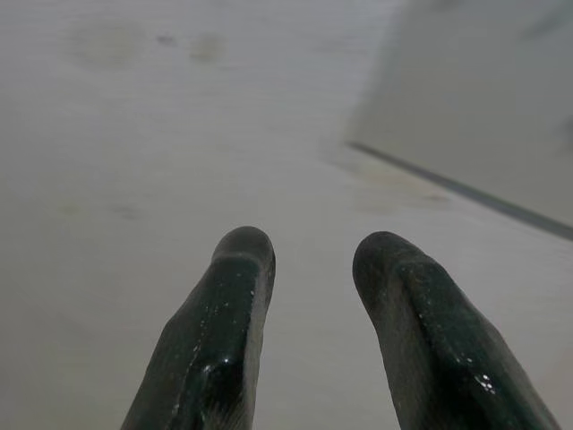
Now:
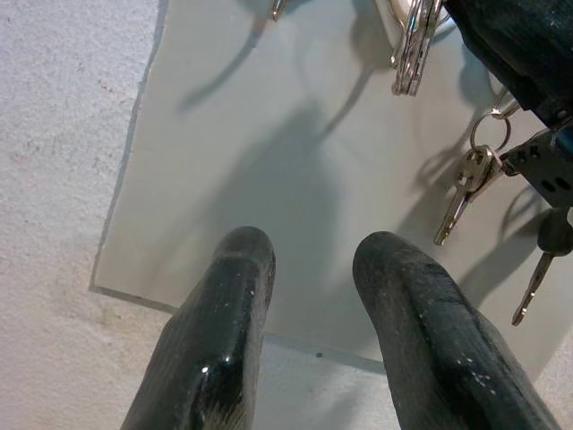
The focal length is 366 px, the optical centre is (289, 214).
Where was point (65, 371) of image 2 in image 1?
[318, 200]
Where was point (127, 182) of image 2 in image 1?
[385, 62]
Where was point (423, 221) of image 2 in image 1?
out of view
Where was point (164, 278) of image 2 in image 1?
[397, 135]
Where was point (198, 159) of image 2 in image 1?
[438, 44]
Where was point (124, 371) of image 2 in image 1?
[355, 205]
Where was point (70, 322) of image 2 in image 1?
[328, 164]
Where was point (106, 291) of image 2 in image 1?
[355, 143]
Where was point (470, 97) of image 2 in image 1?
out of view
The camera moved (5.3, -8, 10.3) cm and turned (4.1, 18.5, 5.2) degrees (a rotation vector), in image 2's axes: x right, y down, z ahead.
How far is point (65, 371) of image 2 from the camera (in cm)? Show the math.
Match in image 1: (318, 200)
Lens distortion: small
Corrected for the turn = (318, 200) rotated by (-4.1, -18.5, -5.2) degrees = (198, 229)
Parallax in y = 229 − 371 = -142 px
Pixels from centre = 229 − 214 = 15 px
Depth = (focal length × move down − pixels from centre × move ahead) / parallax = (366 × (-8) − 15 × 10.3) / (-142) = (-2928 − 154.5) / (-142) = -3082.5 / (-142) = 21.7 cm
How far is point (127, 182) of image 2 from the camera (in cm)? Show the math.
Match in image 1: (385, 62)
Lens distortion: small
Corrected for the turn = (385, 62) rotated by (-4.1, -18.5, -5.2) degrees = (252, 93)
Parallax in x = 252 − 127 = 125 px
Pixels from centre = 252 − 289 = -37 px
Depth = (focal length × move right − pixels from centre × move ahead) / parallax = (366 × 5.3 − (-37) × 10.3) / 125 = (1939.8 − (-381.1)) / 125 = 2320.9 / 125 = 18.6 cm
